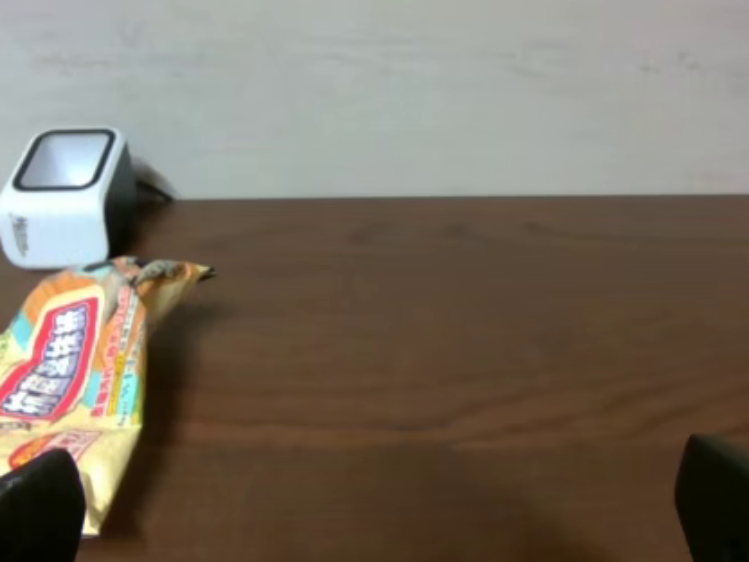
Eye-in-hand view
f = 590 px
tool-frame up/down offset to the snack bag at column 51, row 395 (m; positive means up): -0.109
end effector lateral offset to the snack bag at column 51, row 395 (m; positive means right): -0.168
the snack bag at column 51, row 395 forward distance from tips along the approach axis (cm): 18.1
